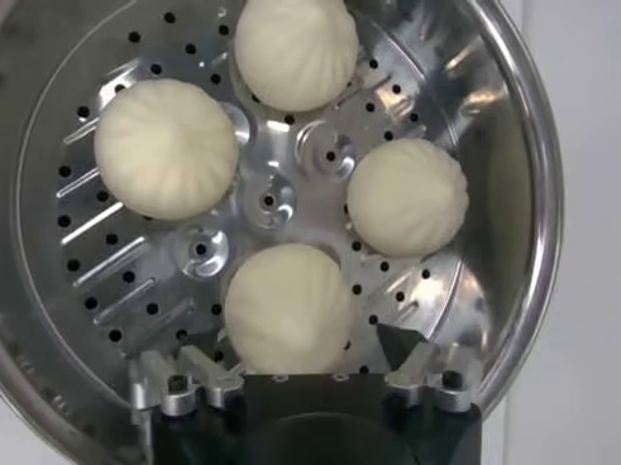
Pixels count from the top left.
Q: How much distance separates the camera from pixel (12, 120)? Reply in plain English.
A: The depth at pixel (12, 120) is 20.0 centimeters.
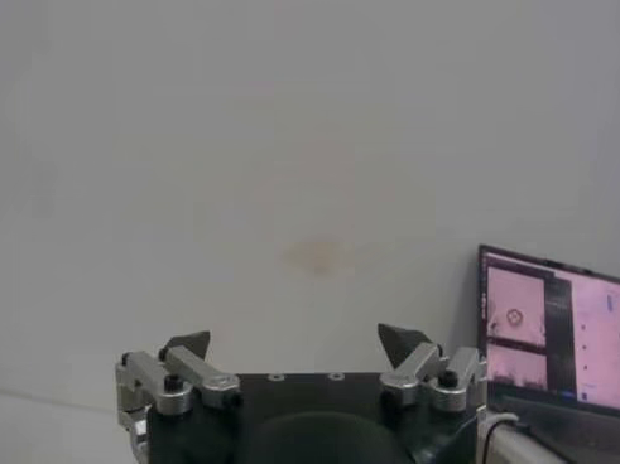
Q: How much distance separates the camera from pixel (597, 62)? Reply in plain English.
A: The depth at pixel (597, 62) is 82.5 centimeters.
